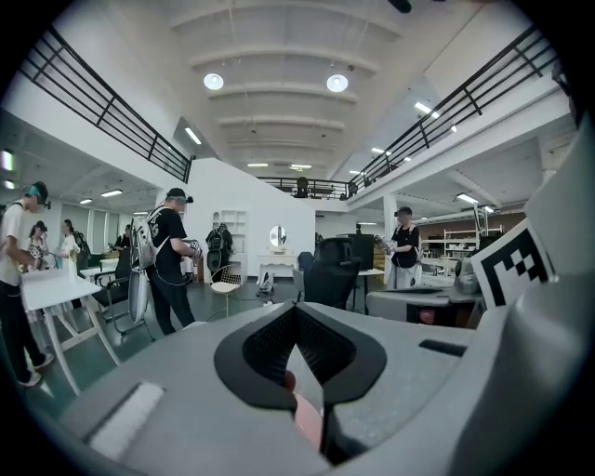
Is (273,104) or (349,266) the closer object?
(349,266)

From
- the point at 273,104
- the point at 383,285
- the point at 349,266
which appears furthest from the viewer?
the point at 273,104

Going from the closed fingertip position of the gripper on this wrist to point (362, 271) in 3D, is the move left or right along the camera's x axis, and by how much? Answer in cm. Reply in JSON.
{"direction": "right", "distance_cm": 85.3}

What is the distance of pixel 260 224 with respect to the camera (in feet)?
12.225

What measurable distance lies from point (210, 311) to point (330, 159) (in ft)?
26.001

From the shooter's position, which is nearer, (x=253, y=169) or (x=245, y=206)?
(x=245, y=206)

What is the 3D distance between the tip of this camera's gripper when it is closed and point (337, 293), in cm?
93.0

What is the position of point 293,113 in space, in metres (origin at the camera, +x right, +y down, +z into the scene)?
(-0.047, -4.600, 4.379)

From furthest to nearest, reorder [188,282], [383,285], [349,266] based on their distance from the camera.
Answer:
[383,285] > [188,282] > [349,266]

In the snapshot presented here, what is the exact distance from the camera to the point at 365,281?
1747mm

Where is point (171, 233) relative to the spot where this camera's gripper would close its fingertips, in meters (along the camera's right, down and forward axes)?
(-1.020, -0.056, 0.826)

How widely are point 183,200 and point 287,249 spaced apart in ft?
9.258

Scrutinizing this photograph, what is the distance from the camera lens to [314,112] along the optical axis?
4314mm

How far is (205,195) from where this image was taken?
3466 millimetres

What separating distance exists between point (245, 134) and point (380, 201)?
596.7 centimetres

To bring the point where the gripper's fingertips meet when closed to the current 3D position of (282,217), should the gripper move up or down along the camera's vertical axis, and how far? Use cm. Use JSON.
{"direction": "up", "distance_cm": 53.0}

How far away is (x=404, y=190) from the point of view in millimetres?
2829

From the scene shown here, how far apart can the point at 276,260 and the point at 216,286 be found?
1.843m

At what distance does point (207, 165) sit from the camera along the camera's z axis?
352.0 centimetres

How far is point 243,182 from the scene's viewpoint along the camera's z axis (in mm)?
3669

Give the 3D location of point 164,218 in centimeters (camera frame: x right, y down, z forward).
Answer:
(-110.0, -13.7, 92.5)

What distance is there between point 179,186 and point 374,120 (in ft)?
21.226

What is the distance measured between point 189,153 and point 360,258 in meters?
6.529

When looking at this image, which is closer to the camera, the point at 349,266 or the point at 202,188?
the point at 349,266

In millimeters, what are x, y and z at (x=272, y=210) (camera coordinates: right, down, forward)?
(-600, -655, 3810)

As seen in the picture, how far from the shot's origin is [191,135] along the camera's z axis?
3.734 m

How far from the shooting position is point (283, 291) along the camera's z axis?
9.574ft
